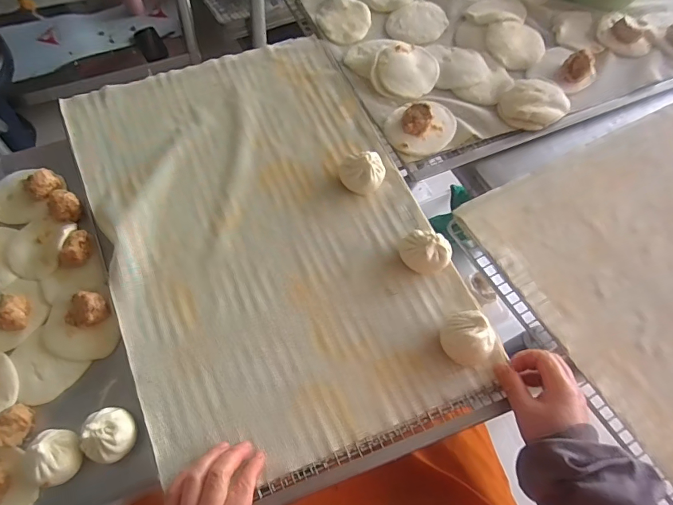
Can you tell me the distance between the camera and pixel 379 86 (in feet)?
2.184

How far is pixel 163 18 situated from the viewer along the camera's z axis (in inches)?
64.40

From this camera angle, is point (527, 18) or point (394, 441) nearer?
point (394, 441)

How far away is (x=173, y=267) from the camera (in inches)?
19.27

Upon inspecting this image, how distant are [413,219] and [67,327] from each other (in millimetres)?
443

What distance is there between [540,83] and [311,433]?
1.943 feet

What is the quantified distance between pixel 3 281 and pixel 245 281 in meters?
0.295

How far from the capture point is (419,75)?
673 mm

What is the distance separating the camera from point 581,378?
1.653 feet

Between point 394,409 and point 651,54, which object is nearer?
point 394,409

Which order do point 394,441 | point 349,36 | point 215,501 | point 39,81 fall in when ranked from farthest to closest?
point 39,81 → point 349,36 → point 394,441 → point 215,501

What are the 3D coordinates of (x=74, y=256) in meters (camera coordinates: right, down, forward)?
(-0.316, 0.006, 0.467)

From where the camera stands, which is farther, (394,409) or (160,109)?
(160,109)

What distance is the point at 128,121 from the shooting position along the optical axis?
0.575 metres

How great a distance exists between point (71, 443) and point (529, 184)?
64.2 centimetres

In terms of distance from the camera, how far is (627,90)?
71.9cm

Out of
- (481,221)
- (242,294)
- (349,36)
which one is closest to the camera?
(242,294)

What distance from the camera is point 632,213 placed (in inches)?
24.03

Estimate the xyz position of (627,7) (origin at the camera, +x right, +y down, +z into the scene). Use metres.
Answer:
(0.475, -0.403, 0.826)

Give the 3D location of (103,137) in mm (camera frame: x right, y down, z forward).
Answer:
(-323, -156, 557)

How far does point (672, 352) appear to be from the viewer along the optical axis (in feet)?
1.721

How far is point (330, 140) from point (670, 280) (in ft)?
1.496

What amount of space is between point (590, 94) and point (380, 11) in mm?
345
